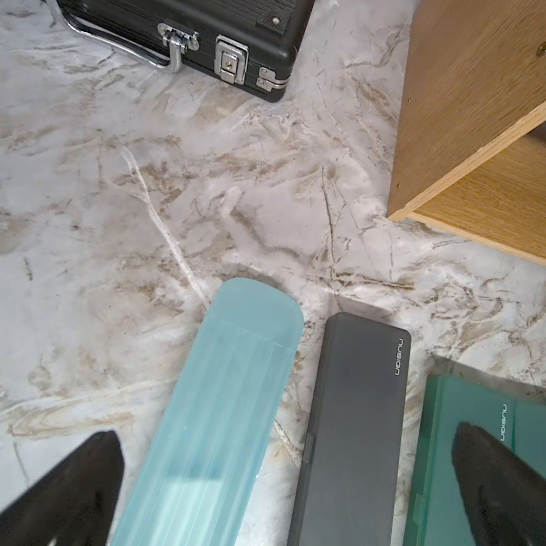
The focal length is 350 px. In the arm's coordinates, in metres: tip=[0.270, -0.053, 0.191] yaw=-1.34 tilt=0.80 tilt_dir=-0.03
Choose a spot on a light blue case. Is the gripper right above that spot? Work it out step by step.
Light blue case: pixel (193, 489)
Going straight down, the gripper lands at: (229, 395)
Gap right in the picture ≈ -0.021 m
Gap up in the picture ≈ -0.057 m
Picture right, in the arm's axes = (cos(yaw), sin(yaw)) = (cos(-1.34), sin(-1.34)) = (0.229, -0.973)
Picture up, in the arm's axes = (-sin(yaw), cos(yaw)) = (0.973, 0.229)
Move = gap right * picture right + gap up * picture up = -0.021 * (0.229, -0.973) + (-0.057) * (0.973, 0.229) = (-0.060, 0.007) m
Target = tip + move = (0.270, -0.053) + (-0.060, 0.007) = (0.210, -0.046) m
Length of the move = sqrt((-0.060)^2 + 0.007^2) = 0.060 m
Lined up (within 0.02 m)? 0.060 >= 0.02, so no
